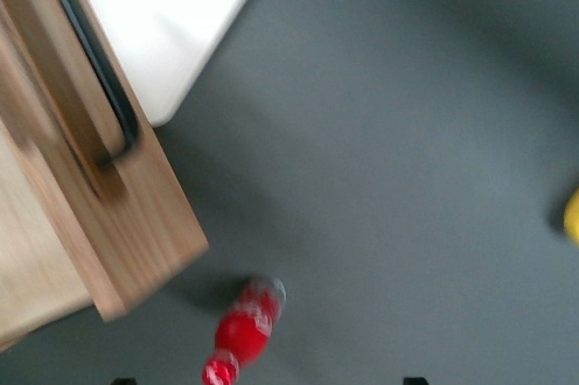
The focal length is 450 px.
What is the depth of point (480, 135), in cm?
48.1
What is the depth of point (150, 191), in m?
0.304
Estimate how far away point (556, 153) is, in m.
0.476
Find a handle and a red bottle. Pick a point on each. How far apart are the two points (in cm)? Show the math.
Handle: at (120, 104), depth ~ 25.1 cm
Red bottle: at (245, 328), depth ~ 43.5 cm
Gap across the image ~ 17.2 cm
Depth gap = 43.5 - 25.1 = 18.4 cm
Total distance = sqrt(gap across the image**2 + depth gap**2) = sqrt(17.2**2 + 18.4**2) = 25.2 cm
